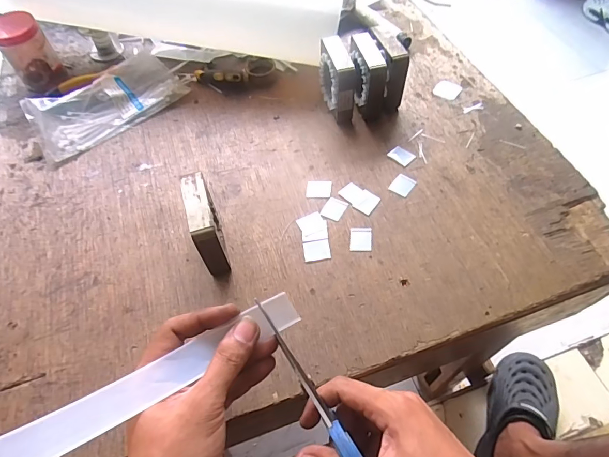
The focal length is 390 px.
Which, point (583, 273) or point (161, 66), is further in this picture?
point (161, 66)

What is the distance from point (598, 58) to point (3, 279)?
6.953 feet

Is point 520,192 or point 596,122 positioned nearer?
point 520,192

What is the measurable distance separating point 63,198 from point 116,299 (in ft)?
0.510

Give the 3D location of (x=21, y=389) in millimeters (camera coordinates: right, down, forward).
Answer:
(-243, 138, 336)

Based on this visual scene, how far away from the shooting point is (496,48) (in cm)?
185.0

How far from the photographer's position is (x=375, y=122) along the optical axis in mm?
494

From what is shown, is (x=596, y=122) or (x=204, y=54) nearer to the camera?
(x=204, y=54)

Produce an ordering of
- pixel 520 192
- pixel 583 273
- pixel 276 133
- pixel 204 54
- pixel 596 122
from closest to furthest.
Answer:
1. pixel 583 273
2. pixel 520 192
3. pixel 276 133
4. pixel 204 54
5. pixel 596 122

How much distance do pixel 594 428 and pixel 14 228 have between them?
97.9cm

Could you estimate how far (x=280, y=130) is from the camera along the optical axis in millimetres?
491

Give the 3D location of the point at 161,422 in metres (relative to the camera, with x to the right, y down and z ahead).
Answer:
(-0.087, 0.118, 0.238)

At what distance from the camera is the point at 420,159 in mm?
456

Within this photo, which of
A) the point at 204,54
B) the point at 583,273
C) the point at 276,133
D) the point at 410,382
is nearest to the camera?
the point at 583,273

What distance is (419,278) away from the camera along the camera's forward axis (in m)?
0.375

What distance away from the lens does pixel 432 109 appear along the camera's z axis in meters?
0.501

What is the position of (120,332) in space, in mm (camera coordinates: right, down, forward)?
(-170, 96, 360)

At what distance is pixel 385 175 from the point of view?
1.464 ft

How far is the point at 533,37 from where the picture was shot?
175.9cm

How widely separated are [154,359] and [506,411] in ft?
2.079

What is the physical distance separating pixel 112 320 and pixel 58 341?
0.162 ft

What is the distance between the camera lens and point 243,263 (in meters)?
0.393

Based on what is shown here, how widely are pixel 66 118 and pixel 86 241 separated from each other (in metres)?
0.185
